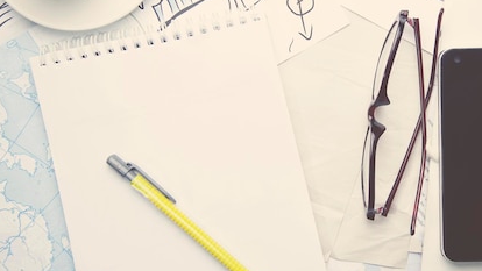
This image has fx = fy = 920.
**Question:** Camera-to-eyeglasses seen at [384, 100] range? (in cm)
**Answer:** 62

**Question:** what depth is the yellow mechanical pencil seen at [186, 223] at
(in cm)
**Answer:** 61

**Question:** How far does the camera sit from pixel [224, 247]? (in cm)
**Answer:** 61

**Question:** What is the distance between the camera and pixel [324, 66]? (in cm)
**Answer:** 63

